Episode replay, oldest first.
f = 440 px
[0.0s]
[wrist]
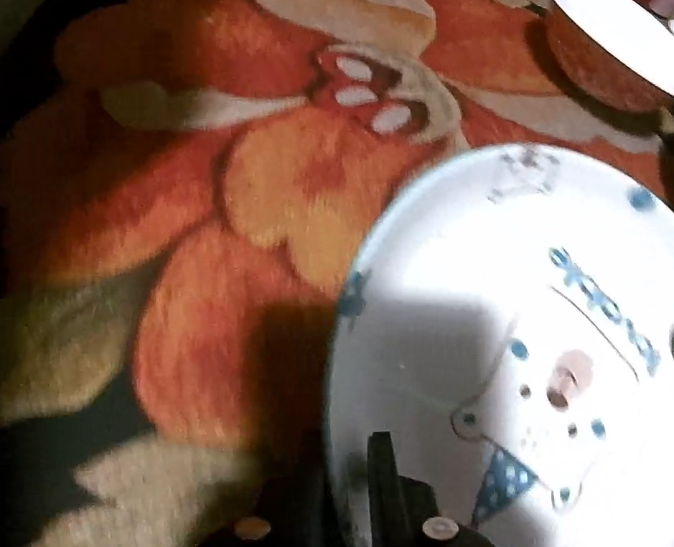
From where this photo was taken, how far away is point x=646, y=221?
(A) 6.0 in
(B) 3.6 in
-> (A) 6.0 in
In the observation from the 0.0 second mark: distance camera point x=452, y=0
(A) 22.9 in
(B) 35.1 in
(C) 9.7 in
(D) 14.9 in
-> (C) 9.7 in
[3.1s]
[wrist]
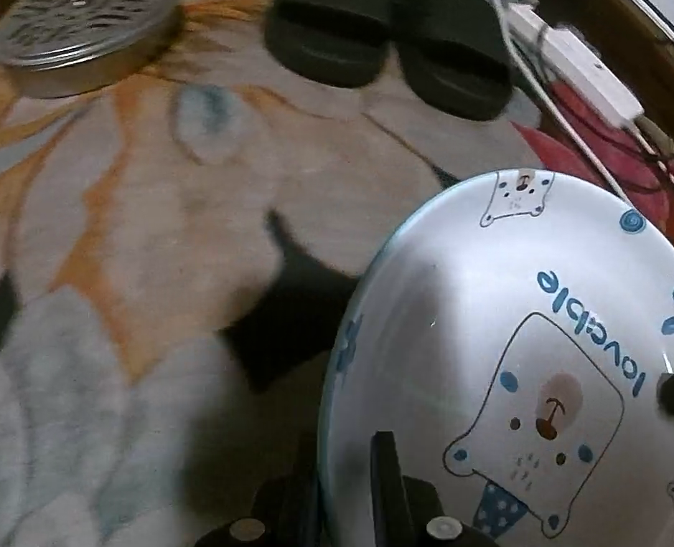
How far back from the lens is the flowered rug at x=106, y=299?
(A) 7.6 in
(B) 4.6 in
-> (A) 7.6 in
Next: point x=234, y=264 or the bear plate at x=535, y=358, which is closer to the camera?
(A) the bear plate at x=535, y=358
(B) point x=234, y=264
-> (A) the bear plate at x=535, y=358
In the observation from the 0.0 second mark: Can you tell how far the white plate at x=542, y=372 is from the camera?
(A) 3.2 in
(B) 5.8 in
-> (B) 5.8 in
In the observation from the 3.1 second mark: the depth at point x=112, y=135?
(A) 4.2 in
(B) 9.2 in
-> (B) 9.2 in
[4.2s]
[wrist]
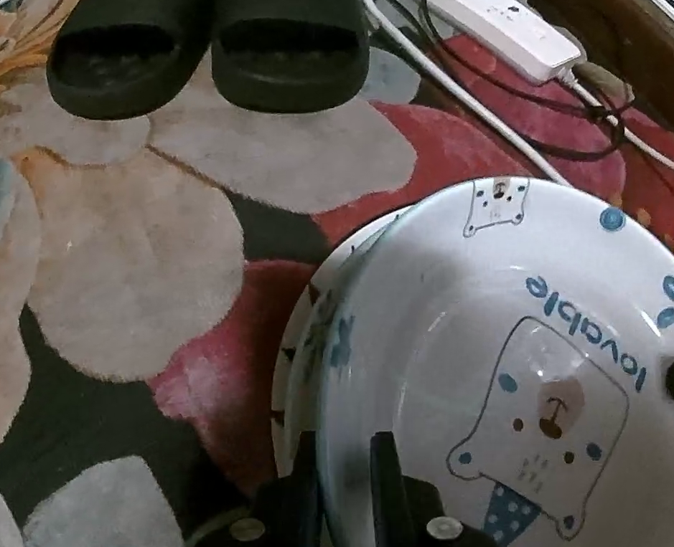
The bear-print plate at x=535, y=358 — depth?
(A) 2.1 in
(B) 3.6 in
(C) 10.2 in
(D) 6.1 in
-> (D) 6.1 in
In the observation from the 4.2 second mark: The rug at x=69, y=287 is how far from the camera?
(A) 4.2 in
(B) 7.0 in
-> (B) 7.0 in
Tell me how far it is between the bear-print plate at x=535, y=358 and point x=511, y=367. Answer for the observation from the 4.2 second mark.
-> 0.5 in
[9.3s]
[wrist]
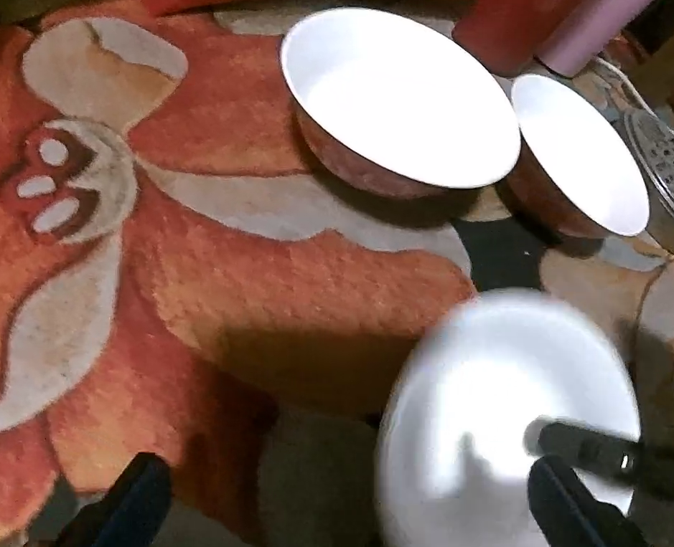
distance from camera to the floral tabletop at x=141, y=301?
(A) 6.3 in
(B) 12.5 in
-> (A) 6.3 in
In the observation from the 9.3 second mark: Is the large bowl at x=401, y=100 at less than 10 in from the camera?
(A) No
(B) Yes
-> (B) Yes
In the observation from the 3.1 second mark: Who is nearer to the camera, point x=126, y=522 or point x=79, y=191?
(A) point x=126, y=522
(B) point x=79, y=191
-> (A) point x=126, y=522
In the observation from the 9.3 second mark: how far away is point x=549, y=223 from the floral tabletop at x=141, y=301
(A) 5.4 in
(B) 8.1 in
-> (B) 8.1 in
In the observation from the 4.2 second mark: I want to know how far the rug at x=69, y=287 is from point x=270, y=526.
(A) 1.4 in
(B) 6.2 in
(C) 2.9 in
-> (B) 6.2 in
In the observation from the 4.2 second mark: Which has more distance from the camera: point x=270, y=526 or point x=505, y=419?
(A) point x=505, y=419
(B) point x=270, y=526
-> (A) point x=505, y=419
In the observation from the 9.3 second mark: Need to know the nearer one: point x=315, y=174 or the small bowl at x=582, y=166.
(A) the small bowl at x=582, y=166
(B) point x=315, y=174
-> (B) point x=315, y=174
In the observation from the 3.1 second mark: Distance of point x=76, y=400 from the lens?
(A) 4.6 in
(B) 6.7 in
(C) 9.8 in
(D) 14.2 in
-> (B) 6.7 in
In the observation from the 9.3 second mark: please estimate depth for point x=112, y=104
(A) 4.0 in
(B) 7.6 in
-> (B) 7.6 in
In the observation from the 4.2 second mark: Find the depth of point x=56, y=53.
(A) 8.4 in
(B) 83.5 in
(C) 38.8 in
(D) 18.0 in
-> (A) 8.4 in
